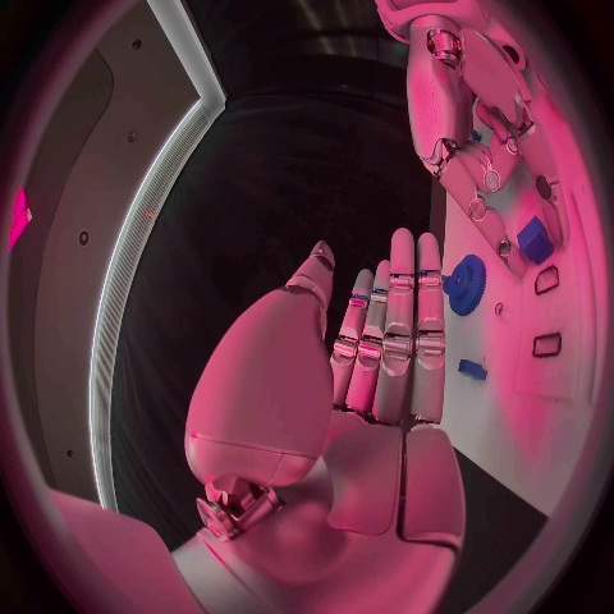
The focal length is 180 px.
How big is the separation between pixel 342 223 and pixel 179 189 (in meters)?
1.009

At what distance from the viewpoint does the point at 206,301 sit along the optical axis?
67.9 cm

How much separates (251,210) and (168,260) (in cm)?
51.9

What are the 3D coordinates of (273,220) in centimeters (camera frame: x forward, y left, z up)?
(69.6, 15.5, 30.1)

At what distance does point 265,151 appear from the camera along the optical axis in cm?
76.5

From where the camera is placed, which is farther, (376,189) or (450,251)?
(376,189)

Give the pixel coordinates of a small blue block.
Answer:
(535, 238)

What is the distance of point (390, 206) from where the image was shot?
639mm

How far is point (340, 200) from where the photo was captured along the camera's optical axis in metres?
0.673

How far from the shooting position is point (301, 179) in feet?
2.331

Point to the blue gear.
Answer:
(464, 283)

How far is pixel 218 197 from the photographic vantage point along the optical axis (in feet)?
2.468

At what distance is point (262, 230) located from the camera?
2.276 feet

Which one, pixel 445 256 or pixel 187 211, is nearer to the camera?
pixel 445 256

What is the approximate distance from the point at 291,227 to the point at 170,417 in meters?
0.926

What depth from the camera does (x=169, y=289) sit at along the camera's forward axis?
710 millimetres

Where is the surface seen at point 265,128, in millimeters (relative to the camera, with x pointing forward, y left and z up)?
(800, 262, 862)

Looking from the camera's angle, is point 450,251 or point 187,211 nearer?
point 450,251

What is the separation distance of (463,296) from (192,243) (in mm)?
988
